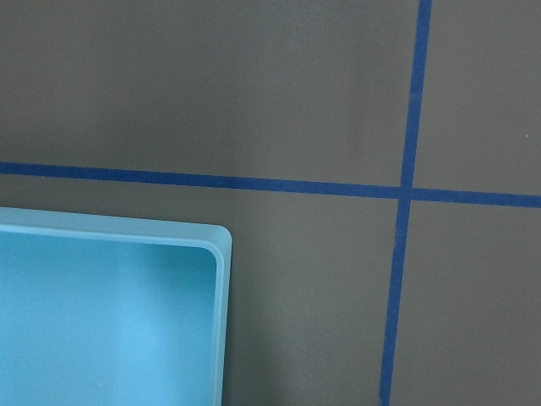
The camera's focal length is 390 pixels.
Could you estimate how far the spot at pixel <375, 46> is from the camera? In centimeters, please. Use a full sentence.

The spot at pixel <375, 46> has a depth from the camera of 32.0 cm.

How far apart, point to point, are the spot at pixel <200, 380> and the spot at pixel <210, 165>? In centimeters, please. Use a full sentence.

The distance from the spot at pixel <200, 380> to the spot at pixel <210, 165> is 19.2 cm.

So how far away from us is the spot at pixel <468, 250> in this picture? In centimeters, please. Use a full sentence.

The spot at pixel <468, 250> is at a depth of 33.8 cm.

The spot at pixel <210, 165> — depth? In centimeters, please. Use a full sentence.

The photo places the spot at pixel <210, 165> at a depth of 33.4 cm.

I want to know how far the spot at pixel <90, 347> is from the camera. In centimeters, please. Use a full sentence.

The camera sees the spot at pixel <90, 347> at a depth of 34.8 cm.

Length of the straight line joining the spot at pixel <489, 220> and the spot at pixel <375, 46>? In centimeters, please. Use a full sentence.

The distance of the spot at pixel <489, 220> from the spot at pixel <375, 46> is about 17.6 cm.

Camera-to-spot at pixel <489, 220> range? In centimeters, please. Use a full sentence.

The scene depth at the spot at pixel <489, 220> is 33.4 cm.

